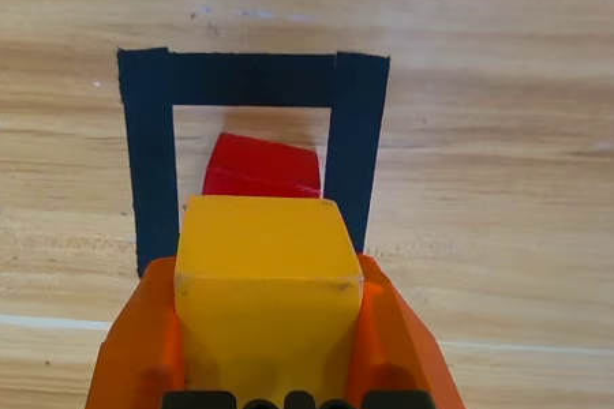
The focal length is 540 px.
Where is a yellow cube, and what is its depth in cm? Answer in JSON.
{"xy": [268, 267], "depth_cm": 11.7}
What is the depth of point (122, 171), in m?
0.227
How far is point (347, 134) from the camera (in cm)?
21.1
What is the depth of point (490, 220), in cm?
22.4
